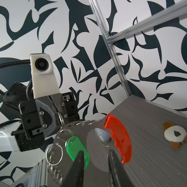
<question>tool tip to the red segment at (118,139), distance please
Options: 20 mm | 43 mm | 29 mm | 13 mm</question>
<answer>43 mm</answer>
